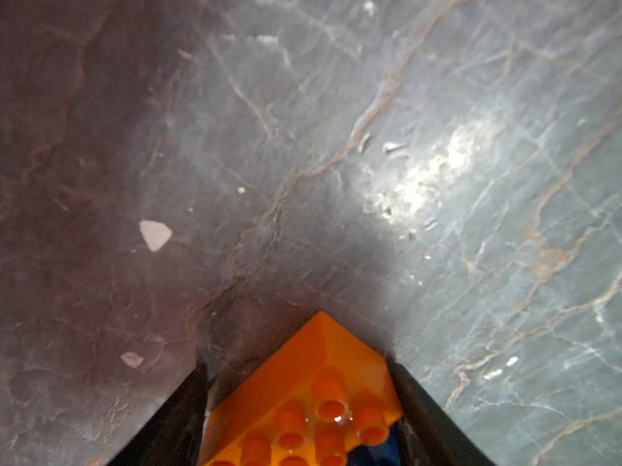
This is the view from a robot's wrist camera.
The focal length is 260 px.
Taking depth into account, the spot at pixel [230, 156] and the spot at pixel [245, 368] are 7 cm apart.
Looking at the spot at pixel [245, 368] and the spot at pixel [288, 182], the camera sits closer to the spot at pixel [288, 182].
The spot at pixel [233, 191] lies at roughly 7 cm from the camera.
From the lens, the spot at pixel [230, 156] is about 6 cm away.
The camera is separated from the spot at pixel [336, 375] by 7 cm.
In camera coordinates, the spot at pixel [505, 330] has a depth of 9 cm.
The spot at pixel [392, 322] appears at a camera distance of 9 cm.
